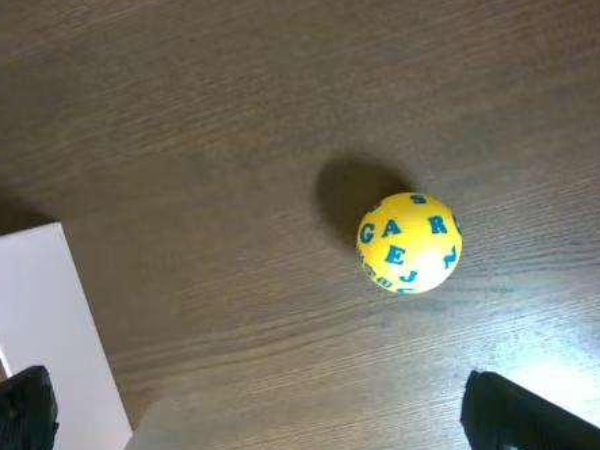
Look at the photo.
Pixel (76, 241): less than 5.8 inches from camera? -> Nope.
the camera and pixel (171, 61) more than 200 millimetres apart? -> Yep.
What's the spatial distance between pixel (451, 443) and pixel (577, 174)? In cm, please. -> 22.5
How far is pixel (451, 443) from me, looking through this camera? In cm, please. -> 35.6
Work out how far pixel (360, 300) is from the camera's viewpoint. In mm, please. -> 338
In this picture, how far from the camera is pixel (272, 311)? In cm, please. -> 33.8
